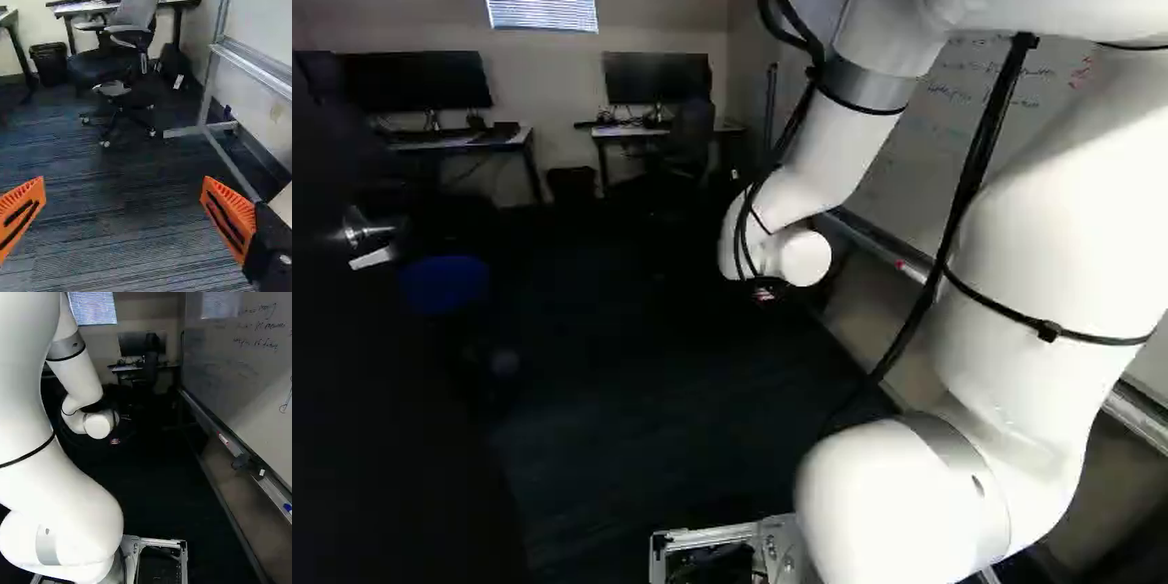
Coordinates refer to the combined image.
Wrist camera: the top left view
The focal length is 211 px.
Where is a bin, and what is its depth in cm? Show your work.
Location: (50, 62)
Opposite edges: (47, 43), (53, 85)
Apparent size = √((53 - 47)² + (85 - 43)²) = 42 px
Physical size ≈ 44.3 cm
Distance from the camera = focal length · physical size / apparent size = 211 · 44.3 / 42 = 222.6 cm
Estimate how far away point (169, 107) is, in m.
1.88
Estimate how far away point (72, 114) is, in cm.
189.3
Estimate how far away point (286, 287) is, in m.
0.09
